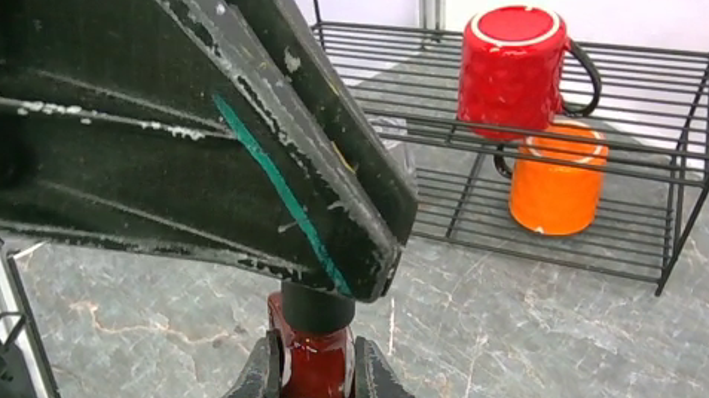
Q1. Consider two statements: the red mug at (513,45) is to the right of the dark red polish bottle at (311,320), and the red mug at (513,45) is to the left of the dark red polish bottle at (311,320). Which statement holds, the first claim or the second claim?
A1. The first claim

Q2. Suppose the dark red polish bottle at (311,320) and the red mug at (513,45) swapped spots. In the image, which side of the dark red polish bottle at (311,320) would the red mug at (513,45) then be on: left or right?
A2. Left

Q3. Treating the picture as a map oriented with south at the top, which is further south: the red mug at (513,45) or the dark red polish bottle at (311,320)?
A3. The red mug

